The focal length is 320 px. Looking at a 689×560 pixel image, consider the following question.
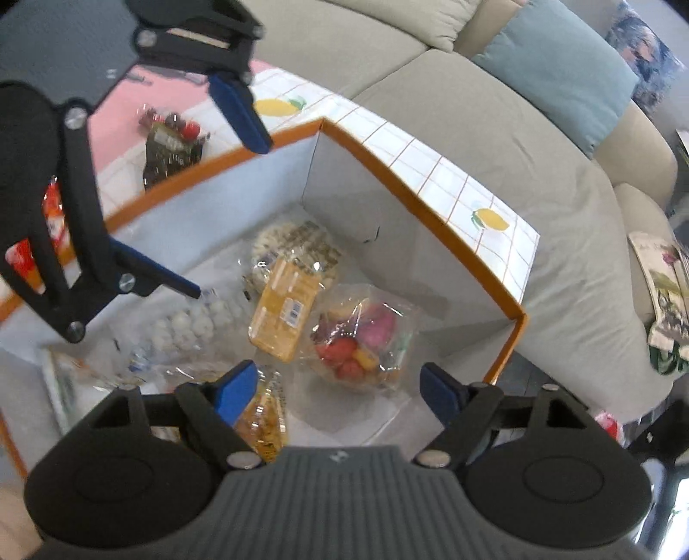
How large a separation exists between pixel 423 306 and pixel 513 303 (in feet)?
0.278

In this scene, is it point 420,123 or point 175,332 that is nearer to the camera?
point 175,332

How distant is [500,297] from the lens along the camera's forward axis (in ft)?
0.670

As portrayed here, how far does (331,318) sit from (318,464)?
0.179 meters

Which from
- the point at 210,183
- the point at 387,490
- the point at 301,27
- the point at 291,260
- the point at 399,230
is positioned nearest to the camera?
the point at 387,490

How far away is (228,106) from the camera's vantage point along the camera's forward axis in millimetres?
134

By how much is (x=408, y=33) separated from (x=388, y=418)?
92.2 cm

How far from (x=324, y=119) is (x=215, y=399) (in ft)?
0.700

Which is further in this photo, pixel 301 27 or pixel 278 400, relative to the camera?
pixel 301 27

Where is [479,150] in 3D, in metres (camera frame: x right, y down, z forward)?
(0.239, -0.236, 0.476)

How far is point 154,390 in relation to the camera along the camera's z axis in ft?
0.585

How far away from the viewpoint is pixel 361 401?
0.258m

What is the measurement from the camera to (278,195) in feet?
0.912

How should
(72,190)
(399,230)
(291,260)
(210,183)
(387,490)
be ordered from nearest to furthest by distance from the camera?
(387,490) < (72,190) < (210,183) < (399,230) < (291,260)

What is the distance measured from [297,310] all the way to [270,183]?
10.7 cm

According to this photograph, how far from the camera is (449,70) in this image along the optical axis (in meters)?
0.609

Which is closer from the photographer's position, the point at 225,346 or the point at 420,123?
the point at 225,346

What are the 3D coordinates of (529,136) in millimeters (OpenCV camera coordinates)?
(415, -334, 556)

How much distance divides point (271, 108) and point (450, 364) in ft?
1.281

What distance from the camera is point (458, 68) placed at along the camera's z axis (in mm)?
634

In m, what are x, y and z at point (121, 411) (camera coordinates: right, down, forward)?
(-0.061, 0.034, 0.070)

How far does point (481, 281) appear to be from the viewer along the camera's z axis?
0.210 m

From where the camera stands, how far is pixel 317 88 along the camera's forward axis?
1.449 ft
